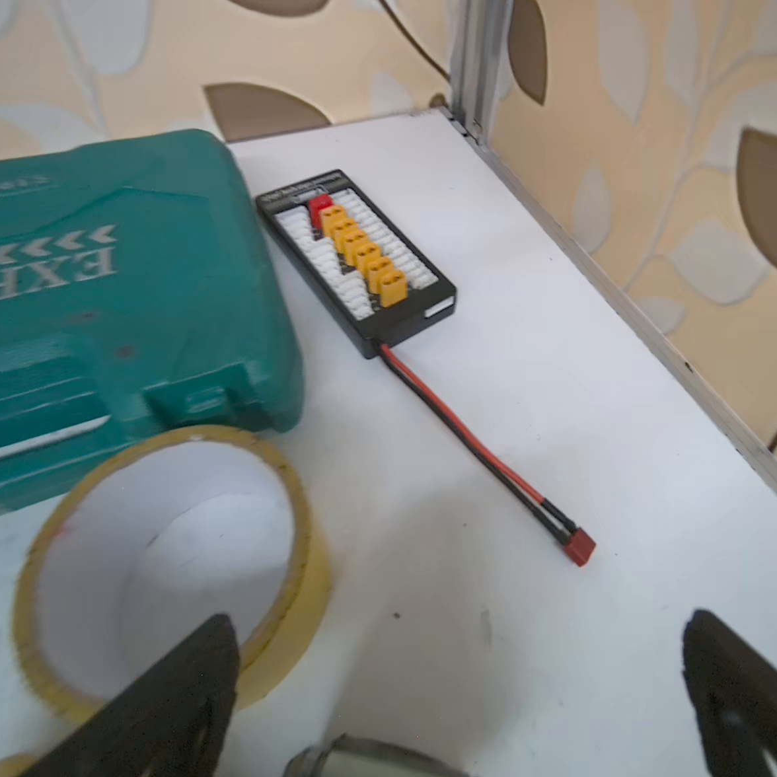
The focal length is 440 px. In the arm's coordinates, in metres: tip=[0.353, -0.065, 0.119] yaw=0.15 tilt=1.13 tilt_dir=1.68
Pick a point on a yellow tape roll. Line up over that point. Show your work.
Yellow tape roll: pixel (164, 569)
Where the gripper would land: (424, 702)
Offset right in the image ≈ -0.113 m
Offset up in the image ≈ 0.042 m
Image right, in the arm's axes = (cos(yaw), sin(yaw)) = (cos(0.15), sin(0.15)) = (0.989, 0.149)
Image up, in the arm's axes = (-sin(yaw), cos(yaw)) = (-0.149, 0.989)
Move = offset right * image right + offset up * image up = -0.113 * (0.989, 0.149) + 0.042 * (-0.149, 0.989) = (-0.118, 0.025) m
Target = tip + move = (0.353, -0.065) + (-0.118, 0.025) = (0.235, -0.040) m
Distance to move = sqrt((-0.118)^2 + 0.025^2) = 0.121 m
Lined up before moving (within 0.02 m)? 0.121 >= 0.02, so no
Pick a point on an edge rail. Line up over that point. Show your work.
Edge rail: pixel (768, 466)
Where the gripper would land: (424, 702)
Offset right in the image ≈ 0.207 m
Offset up in the image ≈ 0.118 m
Image right, in the arm's axes = (cos(yaw), sin(yaw)) = (cos(0.15), sin(0.15)) = (0.989, 0.149)
Image up, in the arm's axes = (-sin(yaw), cos(yaw)) = (-0.149, 0.989)
Move = offset right * image right + offset up * image up = 0.207 * (0.989, 0.149) + 0.118 * (-0.149, 0.989) = (0.187, 0.148) m
Target = tip + move = (0.353, -0.065) + (0.187, 0.148) = (0.540, 0.083) m
Distance to move = sqrt(0.187^2 + 0.148^2) = 0.238 m
Lined up before moving (within 0.02 m)? 0.238 >= 0.02, so no
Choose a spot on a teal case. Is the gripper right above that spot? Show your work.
Teal case: pixel (12, 308)
Where the gripper would land: (424, 702)
Offset right in the image ≈ -0.184 m
Offset up in the image ≈ 0.123 m
Image right, in the arm's axes = (cos(yaw), sin(yaw)) = (cos(0.15), sin(0.15)) = (0.989, 0.149)
Image up, in the arm's axes = (-sin(yaw), cos(yaw)) = (-0.149, 0.989)
Move = offset right * image right + offset up * image up = -0.184 * (0.989, 0.149) + 0.123 * (-0.149, 0.989) = (-0.200, 0.094) m
Target = tip + move = (0.353, -0.065) + (-0.200, 0.094) = (0.153, 0.029) m
Distance to move = sqrt((-0.200)^2 + 0.094^2) = 0.221 m
Lined up (within 0.02 m)? 0.221 >= 0.02, so no
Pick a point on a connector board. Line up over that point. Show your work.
Connector board: pixel (357, 254)
Where the gripper would land: (424, 702)
Offset right in the image ≈ -0.052 m
Offset up in the image ≈ 0.217 m
Image right, in the arm's axes = (cos(yaw), sin(yaw)) = (cos(0.15), sin(0.15)) = (0.989, 0.149)
Image up, in the arm's axes = (-sin(yaw), cos(yaw)) = (-0.149, 0.989)
Move = offset right * image right + offset up * image up = -0.052 * (0.989, 0.149) + 0.217 * (-0.149, 0.989) = (-0.084, 0.207) m
Target = tip + move = (0.353, -0.065) + (-0.084, 0.207) = (0.269, 0.142) m
Distance to move = sqrt((-0.084)^2 + 0.207^2) = 0.223 m
Lined up before moving (within 0.02 m)? 0.223 >= 0.02, so no
